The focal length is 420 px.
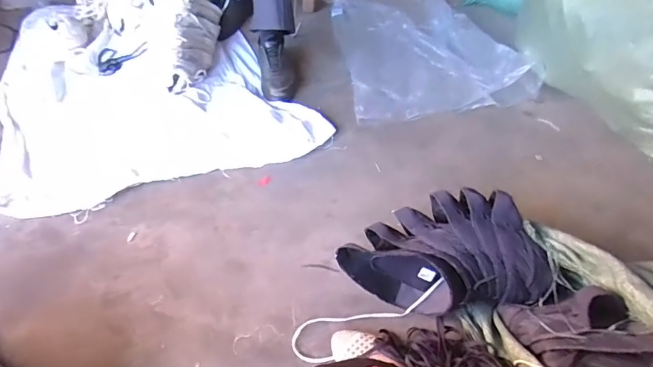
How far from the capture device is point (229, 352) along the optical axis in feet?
2.566

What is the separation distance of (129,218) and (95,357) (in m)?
0.320

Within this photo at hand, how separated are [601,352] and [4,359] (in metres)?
1.009

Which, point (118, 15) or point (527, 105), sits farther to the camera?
point (118, 15)

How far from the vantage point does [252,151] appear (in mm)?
1120

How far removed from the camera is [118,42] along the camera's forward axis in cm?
145.6

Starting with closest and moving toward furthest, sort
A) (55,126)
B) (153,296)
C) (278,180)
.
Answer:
1. (153,296)
2. (278,180)
3. (55,126)

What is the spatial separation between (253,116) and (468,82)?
64.9 centimetres

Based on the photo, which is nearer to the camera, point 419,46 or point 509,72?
point 509,72

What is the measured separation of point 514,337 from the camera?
72.3cm

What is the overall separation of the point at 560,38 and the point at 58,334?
136.5 cm

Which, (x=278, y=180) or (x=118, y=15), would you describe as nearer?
(x=278, y=180)

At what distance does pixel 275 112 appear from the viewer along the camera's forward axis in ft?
3.892

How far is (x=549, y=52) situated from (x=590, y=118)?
0.222 m

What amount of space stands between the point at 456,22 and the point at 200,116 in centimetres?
95.5

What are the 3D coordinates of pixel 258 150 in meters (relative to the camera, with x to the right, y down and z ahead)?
(-0.181, -0.087, 1.121)

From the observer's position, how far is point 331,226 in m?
0.960

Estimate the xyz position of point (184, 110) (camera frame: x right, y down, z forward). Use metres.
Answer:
(-0.403, -0.207, 1.210)

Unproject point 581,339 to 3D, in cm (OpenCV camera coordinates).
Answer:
(40.0, 24.6, 65.9)

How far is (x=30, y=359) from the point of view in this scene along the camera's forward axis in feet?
2.506

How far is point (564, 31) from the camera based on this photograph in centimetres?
110.7

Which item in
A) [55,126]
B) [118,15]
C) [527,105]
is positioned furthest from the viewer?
[118,15]

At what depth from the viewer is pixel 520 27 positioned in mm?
1315
